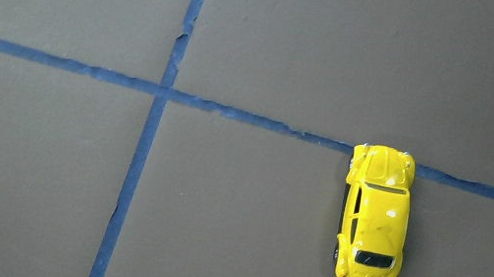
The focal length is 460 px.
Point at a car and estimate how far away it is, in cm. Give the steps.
Position in the image: (375, 207)
Endpoints: (342, 213), (407, 223)
Size in pixels = √((407 - 342)² + (223 - 213)²) = 66 px
Physical size ≈ 4.8 cm
Distance from the camera = focal length · physical size / size in pixels = 460 · 4.8 / 66 = 33.5 cm
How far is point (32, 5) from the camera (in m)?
0.363
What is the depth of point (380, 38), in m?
0.382
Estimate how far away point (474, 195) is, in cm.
36.1
